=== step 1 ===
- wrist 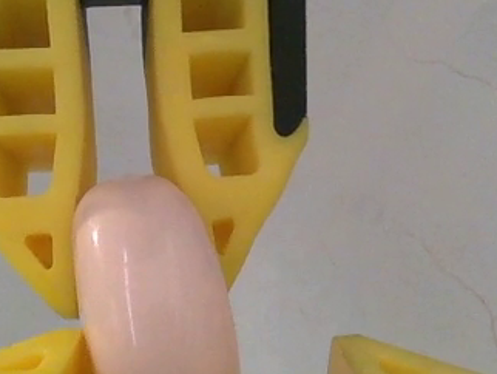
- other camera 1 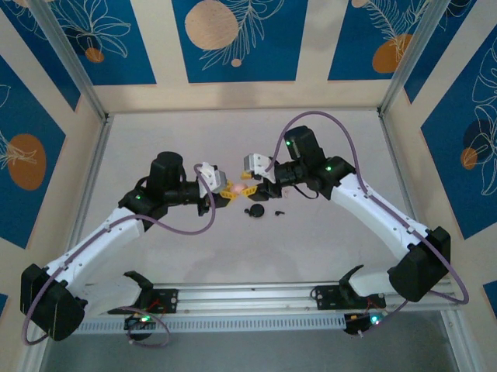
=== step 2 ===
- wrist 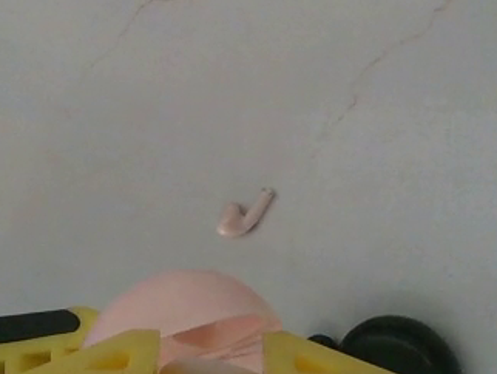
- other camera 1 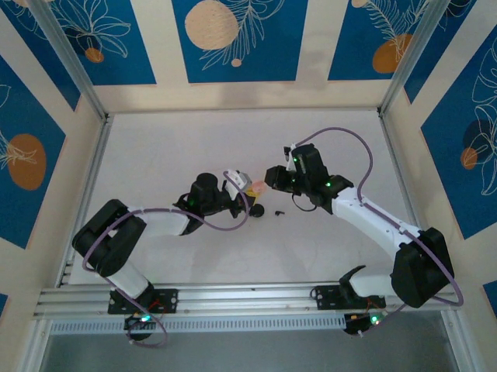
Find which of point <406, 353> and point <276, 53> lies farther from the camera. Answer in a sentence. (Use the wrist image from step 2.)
In terms of distance to the camera, between point <406, 353> and point <276, 53> the larger belongs to point <276, 53>.
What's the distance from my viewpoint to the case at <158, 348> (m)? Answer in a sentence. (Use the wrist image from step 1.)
The depth of the case at <158, 348> is 0.080 m.
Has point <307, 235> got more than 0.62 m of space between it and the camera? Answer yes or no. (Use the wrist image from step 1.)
No
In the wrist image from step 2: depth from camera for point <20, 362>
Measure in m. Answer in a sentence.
Point <20, 362> has a depth from the camera of 0.146 m.
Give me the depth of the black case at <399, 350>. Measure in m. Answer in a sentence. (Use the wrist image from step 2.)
The depth at the black case at <399, 350> is 0.233 m.
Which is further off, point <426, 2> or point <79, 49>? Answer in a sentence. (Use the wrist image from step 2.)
Seen from the camera, of point <426, 2> and point <79, 49> the further one is point <79, 49>.
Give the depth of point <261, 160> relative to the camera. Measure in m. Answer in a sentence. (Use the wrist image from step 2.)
The z-distance from the camera to point <261, 160> is 0.299 m.
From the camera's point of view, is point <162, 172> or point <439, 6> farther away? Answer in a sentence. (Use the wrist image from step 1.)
Between point <439, 6> and point <162, 172>, the greater distance from the camera belongs to point <439, 6>.
